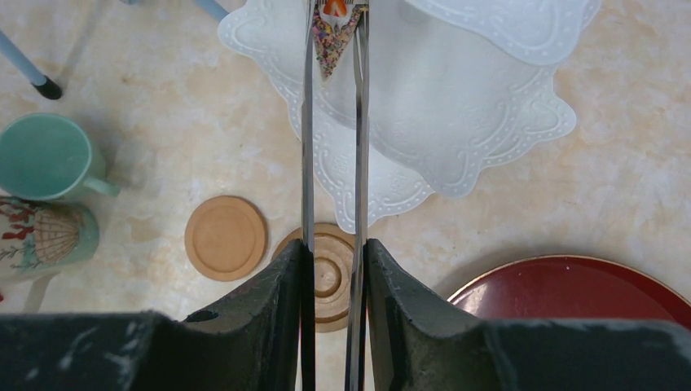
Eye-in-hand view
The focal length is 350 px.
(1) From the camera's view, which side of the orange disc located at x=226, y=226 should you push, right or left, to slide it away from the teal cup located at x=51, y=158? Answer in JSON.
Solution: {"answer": "left"}
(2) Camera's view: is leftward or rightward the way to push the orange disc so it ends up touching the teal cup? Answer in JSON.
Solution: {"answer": "leftward"}
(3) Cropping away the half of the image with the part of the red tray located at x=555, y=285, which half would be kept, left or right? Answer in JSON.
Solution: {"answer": "left"}
